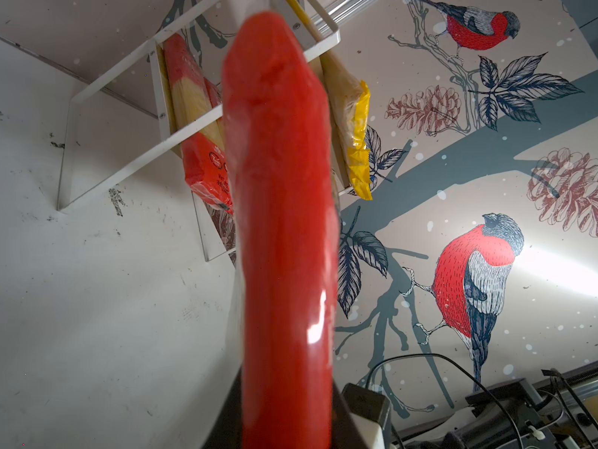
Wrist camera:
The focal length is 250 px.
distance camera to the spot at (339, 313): 0.709 meters.
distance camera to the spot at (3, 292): 0.200 meters.
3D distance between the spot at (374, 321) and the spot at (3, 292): 0.702 meters.
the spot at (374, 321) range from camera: 0.701 meters.
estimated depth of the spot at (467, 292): 0.667 meters.
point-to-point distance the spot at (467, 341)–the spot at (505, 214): 0.311 meters.
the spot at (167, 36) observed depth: 0.353 meters.
